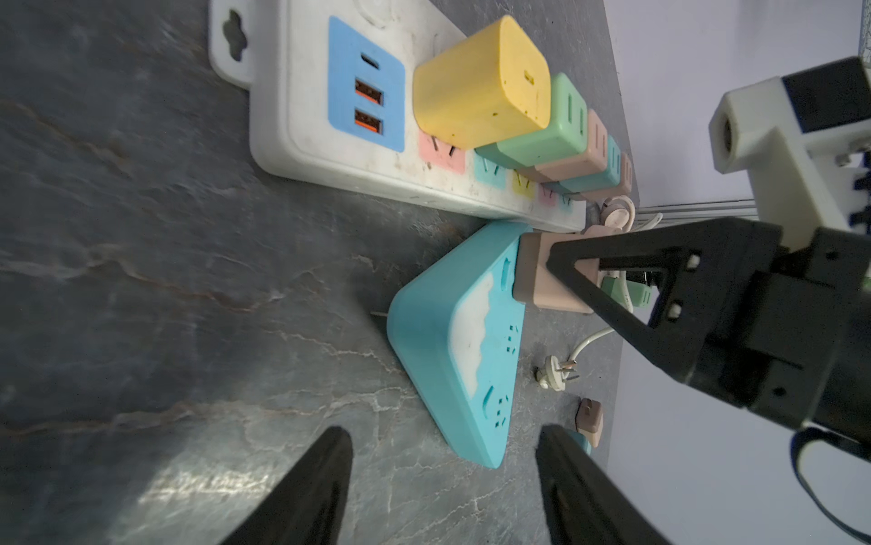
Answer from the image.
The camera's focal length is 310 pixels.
left or right for the power strip at pixel <322, 141>
[A] left [B] right
[A] left
Going 21 millimetres along the direction the fingers point: short of the power strip at pixel <322, 141> still?
[A] Yes [B] No
[A] Yes
